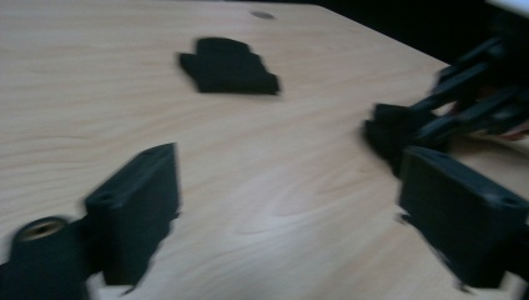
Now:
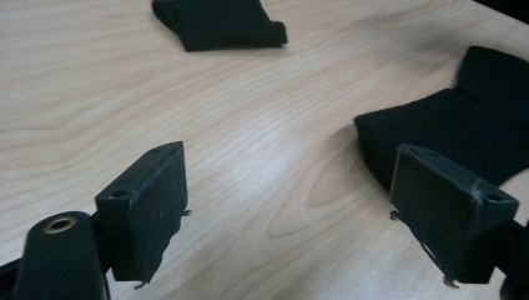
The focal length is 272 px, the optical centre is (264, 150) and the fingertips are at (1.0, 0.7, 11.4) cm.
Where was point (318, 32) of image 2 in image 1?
[311, 85]
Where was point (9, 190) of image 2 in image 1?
[45, 177]
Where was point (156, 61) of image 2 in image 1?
[173, 98]
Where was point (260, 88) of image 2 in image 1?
[253, 124]
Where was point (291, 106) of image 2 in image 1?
[277, 140]
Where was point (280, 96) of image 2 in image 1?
[270, 132]
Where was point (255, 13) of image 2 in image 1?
[256, 66]
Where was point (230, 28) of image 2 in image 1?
[234, 76]
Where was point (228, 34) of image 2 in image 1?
[233, 80]
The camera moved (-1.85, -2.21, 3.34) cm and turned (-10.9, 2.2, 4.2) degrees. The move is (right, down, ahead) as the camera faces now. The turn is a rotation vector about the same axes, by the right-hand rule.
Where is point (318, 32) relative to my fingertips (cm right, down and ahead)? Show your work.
Match in image 1: (311, 85)
Lens distortion: small
Corrected for the turn = (311, 85) rotated by (10.9, -2.2, -4.2) degrees = (296, 24)
Disparity in x = 296 − 318 = -22 px
Pixels from centre = 296 − 264 = 32 px
Depth = (focal length × move right − pixels from centre × move ahead) / disparity = (272 × (-1.85) − 32 × 3.34) / (-22) = (-503.2 − 106.88) / (-22) = -610.08 / (-22) = 27.7 cm
Right of the camera = (x − centre x) × depth / focal length = (318 − 264) × 27.7 / 272 = 5.5 cm
Down from the camera = (y − centre y) × depth / focal length = (32 − 150) × 27.7 / 272 = -12.0 cm
From the fingertips = (right, down, depth) − fingertips = (5.5, -12.0, 27.7) − (1.0, 0.7, 11.4) = (4.5, -12.7, 16.3) cm
Would the fingertips close on that exact spot? no
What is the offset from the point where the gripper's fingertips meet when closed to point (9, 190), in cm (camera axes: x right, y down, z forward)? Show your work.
Match in image 1: (45, 177)
Lens distortion: small
Corrected for the turn = (45, 177) rotated by (10.9, -2.2, -4.2) degrees = (29, 142)
Disparity in y = 142 − 190 = -48 px
Pixels from centre = 142 − 150 = -8 px
Depth = (focal length × move down − pixels from centre × move ahead) / disparity = (272 × (-2.21) − (-8) × 3.34) / (-48) = (-601.12 − (-26.72)) / (-48) = -574.4 / (-48) = 12.0 cm
Right of the camera ≈ -11.4 cm
Down from the camera ≈ 1.8 cm
From the fingertips = (right, down, depth) − fingertips = (-11.4, 1.8, 12.0) − (1.0, 0.7, 11.4) = (-12.4, 1.1, 0.6) cm
Would the fingertips close on that exact spot? no
